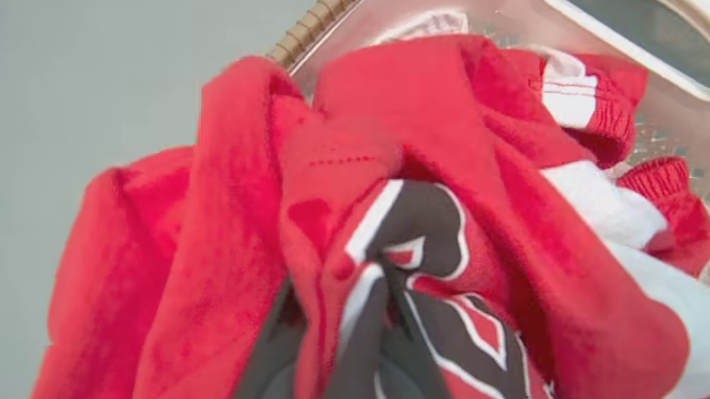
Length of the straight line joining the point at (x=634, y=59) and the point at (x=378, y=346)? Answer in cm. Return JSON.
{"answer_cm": 22.1}
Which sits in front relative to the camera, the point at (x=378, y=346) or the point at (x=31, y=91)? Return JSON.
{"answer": "point at (x=378, y=346)"}
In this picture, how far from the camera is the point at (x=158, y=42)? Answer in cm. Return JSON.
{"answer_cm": 37.8}
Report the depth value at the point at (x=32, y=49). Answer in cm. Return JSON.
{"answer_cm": 37.3}
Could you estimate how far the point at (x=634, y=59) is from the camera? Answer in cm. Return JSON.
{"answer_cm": 24.2}
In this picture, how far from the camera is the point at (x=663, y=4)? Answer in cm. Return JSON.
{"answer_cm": 21.9}
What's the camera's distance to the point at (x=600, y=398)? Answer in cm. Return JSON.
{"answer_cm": 13.4}
